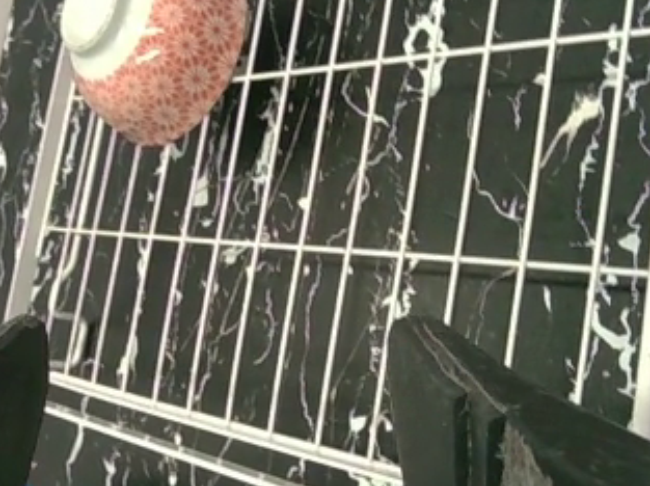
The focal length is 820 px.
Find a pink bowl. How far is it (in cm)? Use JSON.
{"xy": [152, 21], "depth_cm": 39.9}
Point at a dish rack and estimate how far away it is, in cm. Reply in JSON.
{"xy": [185, 252], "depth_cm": 48.8}
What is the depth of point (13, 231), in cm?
61.9
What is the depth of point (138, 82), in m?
0.409
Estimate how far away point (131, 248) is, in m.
0.521
